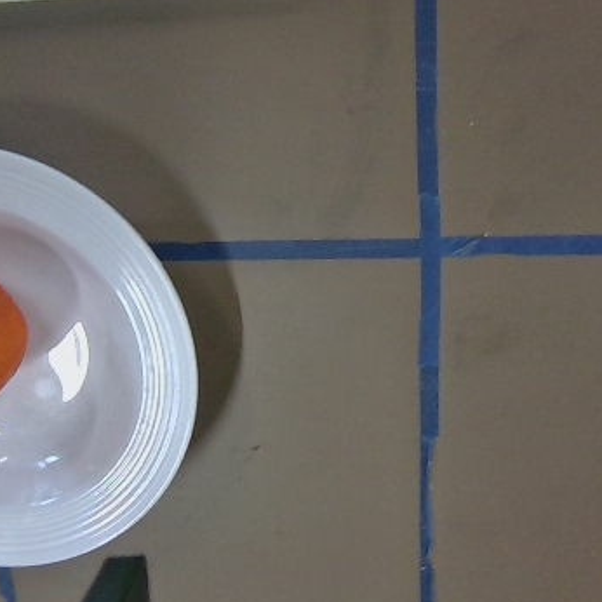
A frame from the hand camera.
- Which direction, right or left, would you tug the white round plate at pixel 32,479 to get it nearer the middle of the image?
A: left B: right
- B
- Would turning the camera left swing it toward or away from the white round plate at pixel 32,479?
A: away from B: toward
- B
